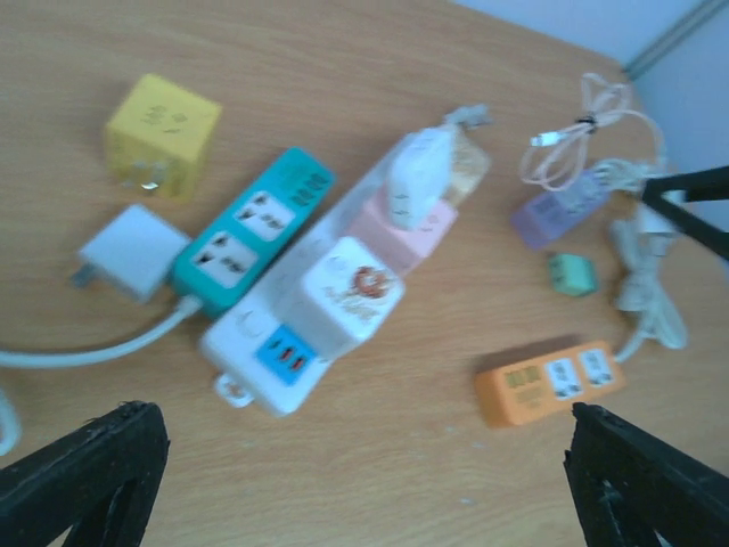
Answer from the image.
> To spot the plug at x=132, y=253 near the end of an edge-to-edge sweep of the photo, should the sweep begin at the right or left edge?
right
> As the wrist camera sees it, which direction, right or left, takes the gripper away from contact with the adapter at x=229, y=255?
right
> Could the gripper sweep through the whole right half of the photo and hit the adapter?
no
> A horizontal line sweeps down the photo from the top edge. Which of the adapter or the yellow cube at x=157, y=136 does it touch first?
the yellow cube
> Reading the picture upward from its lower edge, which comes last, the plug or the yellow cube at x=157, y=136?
the yellow cube
